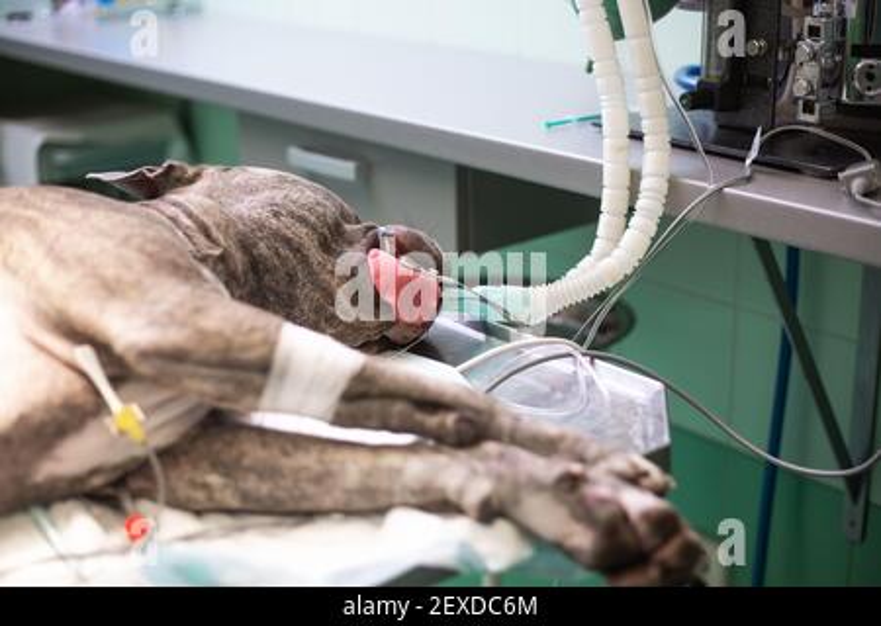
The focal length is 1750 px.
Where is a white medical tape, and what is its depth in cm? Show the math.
Pixel: (308, 374)
Endpoints: (261, 409), (343, 345)
Apparent span = sqrt((343 - 261)**2 + (409 - 345)**2) = 104 px
Physical span ~ 9.0 cm
Depth = focal length * physical span / apparent span = 1750 * 9.0 / 104 = 151.4 cm
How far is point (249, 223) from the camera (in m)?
1.75
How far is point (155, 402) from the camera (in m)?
1.54
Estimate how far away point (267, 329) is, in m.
1.50
